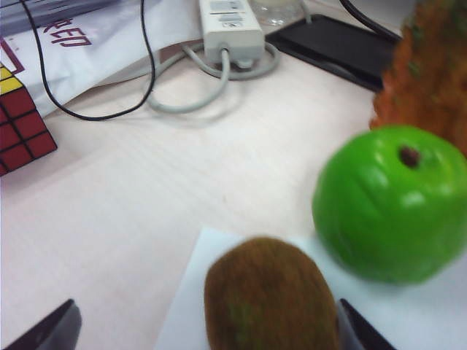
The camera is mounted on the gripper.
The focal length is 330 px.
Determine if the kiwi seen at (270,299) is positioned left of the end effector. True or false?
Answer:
False.
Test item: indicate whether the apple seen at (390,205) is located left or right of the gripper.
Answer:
Right.
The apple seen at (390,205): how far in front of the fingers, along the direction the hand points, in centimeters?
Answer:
5.6 centimeters.
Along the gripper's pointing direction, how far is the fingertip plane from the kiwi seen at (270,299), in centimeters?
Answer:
2.1 centimeters.
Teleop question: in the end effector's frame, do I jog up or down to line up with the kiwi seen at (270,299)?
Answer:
Down.
